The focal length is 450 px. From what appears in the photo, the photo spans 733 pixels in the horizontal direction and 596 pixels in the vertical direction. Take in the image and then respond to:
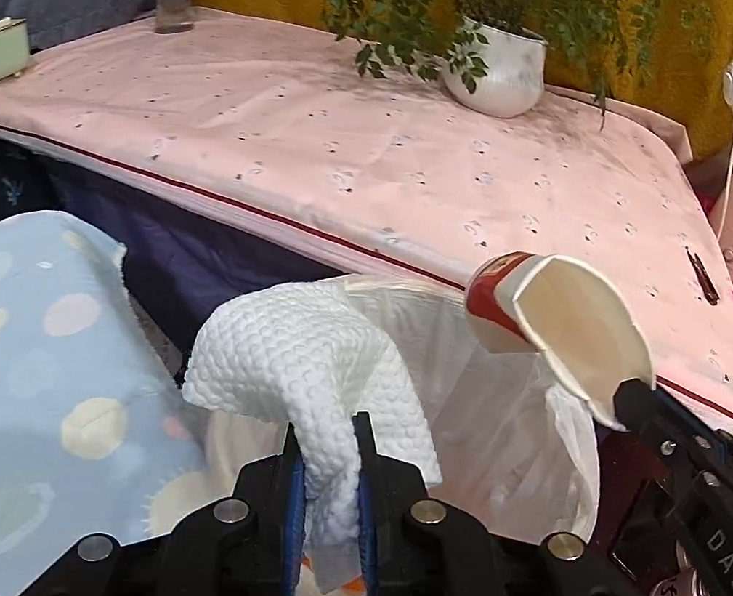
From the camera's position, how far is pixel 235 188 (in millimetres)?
372

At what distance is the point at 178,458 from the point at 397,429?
0.168 metres

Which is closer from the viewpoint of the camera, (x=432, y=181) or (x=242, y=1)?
(x=432, y=181)

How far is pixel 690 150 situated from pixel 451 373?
2.348ft

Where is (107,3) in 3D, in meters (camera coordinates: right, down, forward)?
(-0.639, -0.764, 0.811)

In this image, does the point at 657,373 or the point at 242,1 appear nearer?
the point at 657,373

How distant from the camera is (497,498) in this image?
13.38 inches

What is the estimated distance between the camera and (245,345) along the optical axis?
0.352 feet

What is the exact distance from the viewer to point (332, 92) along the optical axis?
58.6 cm

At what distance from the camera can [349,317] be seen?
0.430ft

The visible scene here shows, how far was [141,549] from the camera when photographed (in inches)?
2.63

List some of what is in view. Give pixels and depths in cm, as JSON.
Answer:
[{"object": "blue dotted tablecloth", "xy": [0, 346], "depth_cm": 25.2}, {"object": "white-lined trash bin", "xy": [501, 419], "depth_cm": 34.9}, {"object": "white crumpled paper towel", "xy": [305, 368], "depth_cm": 10.2}]

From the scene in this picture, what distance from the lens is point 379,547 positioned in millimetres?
71

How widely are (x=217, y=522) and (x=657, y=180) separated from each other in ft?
2.491

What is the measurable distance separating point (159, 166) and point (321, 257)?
189mm

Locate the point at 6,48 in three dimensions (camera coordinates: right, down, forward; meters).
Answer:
(-0.663, -0.485, 0.535)

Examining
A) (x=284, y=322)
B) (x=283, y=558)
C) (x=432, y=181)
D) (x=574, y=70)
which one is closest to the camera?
(x=283, y=558)

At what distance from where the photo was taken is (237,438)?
234mm
